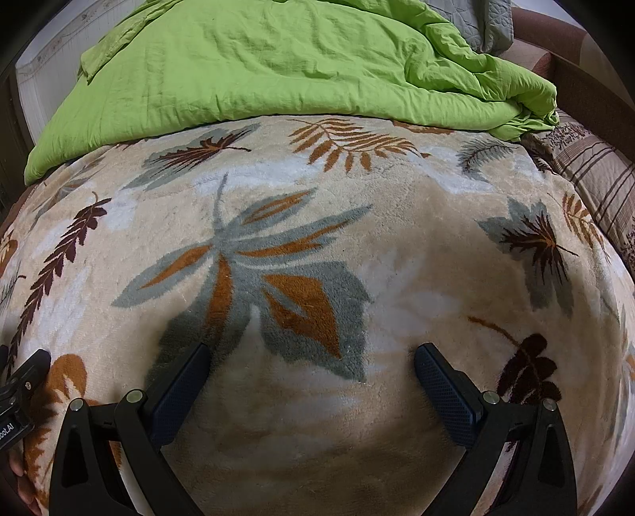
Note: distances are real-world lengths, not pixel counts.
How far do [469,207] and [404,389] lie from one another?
160mm

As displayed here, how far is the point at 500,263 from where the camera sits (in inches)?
5.24

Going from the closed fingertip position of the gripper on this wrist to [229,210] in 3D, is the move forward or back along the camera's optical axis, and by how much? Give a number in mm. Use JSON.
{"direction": "forward", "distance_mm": 29}

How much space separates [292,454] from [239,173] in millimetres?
198

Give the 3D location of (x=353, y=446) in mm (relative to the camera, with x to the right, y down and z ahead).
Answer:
(16, 68, 78)

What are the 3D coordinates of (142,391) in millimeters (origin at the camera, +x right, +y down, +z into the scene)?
(-60, 41, 63)

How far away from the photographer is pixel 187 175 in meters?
0.192

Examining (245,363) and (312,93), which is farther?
(312,93)

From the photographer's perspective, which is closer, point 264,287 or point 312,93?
point 264,287

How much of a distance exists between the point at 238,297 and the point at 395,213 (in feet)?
0.361

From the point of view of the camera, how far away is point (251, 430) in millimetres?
82

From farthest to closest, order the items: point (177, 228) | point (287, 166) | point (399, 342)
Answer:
point (287, 166) > point (177, 228) > point (399, 342)

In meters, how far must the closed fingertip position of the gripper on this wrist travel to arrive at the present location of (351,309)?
0.030

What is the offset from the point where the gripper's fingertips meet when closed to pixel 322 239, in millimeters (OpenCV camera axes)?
(5, -57, 13)

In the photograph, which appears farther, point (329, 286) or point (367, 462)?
point (329, 286)

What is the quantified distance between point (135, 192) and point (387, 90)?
13.88 inches

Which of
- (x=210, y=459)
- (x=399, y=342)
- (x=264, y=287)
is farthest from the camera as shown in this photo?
(x=264, y=287)

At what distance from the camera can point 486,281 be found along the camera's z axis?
124 millimetres

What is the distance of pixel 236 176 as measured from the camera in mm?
183

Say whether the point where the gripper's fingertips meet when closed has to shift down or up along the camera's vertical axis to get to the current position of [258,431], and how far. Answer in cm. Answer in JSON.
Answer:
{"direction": "down", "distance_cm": 2.7}

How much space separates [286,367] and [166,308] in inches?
2.88

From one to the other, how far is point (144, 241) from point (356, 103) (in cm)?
30.3

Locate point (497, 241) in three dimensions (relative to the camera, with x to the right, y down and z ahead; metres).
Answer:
(0.141, -0.025, 0.146)

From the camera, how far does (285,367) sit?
100 mm

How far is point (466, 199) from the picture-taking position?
0.579 feet

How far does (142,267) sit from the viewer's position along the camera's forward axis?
13.1cm

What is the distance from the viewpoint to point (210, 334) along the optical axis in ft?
0.354
